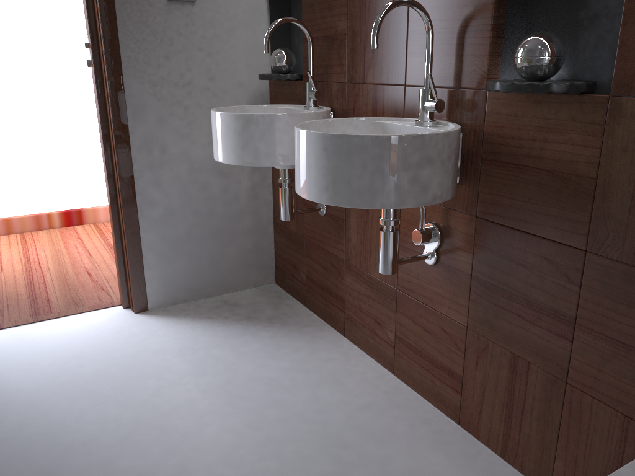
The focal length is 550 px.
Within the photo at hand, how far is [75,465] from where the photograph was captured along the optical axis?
57.6 inches

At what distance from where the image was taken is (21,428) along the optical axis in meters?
1.61

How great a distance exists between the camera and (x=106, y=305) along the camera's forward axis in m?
2.43

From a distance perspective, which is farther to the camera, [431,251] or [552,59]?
[431,251]

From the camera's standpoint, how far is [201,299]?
2.49 metres

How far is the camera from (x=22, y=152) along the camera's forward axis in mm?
3384

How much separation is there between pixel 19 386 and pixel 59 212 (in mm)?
1970

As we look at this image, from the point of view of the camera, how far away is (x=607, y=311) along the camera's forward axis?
1.14m

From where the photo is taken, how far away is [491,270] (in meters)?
1.40

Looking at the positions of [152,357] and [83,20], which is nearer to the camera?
[152,357]

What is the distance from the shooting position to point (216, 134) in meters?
1.84

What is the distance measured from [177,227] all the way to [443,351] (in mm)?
1267

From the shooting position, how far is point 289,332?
7.15 ft

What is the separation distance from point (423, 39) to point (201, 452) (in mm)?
1279

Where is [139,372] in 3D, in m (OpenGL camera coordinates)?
(-0.62, -0.47, -1.91)

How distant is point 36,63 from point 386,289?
2.70 m

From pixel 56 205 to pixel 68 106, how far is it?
64 centimetres

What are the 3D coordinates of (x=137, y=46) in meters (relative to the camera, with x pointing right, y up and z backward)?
(-0.68, 0.73, -2.08)

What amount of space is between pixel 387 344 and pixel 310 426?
1.36ft

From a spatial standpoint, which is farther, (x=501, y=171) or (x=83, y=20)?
(x=83, y=20)

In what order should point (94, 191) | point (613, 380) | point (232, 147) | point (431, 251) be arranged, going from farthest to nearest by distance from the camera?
point (94, 191) → point (232, 147) → point (431, 251) → point (613, 380)

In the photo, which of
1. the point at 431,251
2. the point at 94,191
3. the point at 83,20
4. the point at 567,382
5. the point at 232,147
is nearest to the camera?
the point at 567,382

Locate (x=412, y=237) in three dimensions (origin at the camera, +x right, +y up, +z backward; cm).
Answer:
(27, 0, -157)
